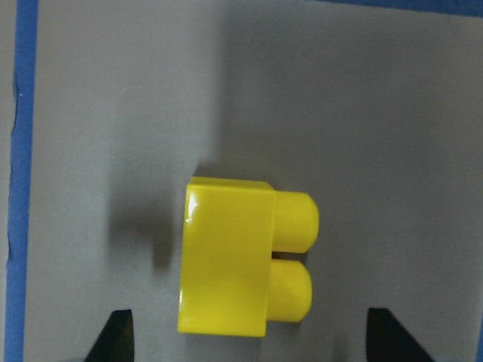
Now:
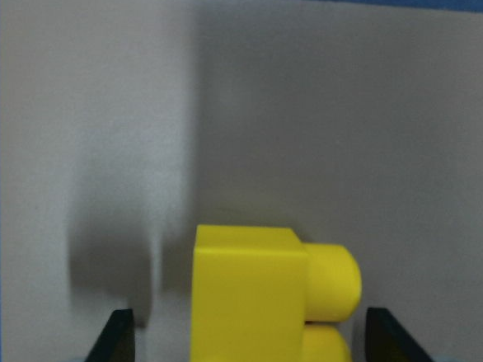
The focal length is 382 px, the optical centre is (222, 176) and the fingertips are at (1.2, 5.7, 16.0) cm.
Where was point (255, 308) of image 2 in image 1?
[233, 234]
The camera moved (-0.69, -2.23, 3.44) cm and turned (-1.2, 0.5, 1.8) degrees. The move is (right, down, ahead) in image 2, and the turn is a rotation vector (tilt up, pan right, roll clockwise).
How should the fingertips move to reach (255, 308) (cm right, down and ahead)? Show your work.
Same point in image 1: (233, 234)
Lens distortion: small
Corrected for the turn = (233, 234) rotated by (1.2, -0.5, -1.8) degrees = (231, 226)
Parallax in y = 226 − 308 = -82 px
Pixels from centre = 226 − 176 = 50 px
Depth = (focal length × move down − pixels from centre × move ahead) / parallax = (382 × (-2.23) − 50 × 3.44) / (-82) = (-851.86 − 172) / (-82) = -1023.86 / (-82) = 12.5 cm
Right of the camera = (x − centre x) × depth / focal length = (255 − 222) × 12.5 / 382 = 1.1 cm
Down from the camera = (y − centre y) × depth / focal length = (308 − 176) × 12.5 / 382 = 4.3 cm
From the fingertips = (right, down, depth) − fingertips = (1.1, 4.3, 12.5) − (1.2, 5.7, 16.0) = (-0.1, -1.4, -3.5) cm
Between the fingers? no
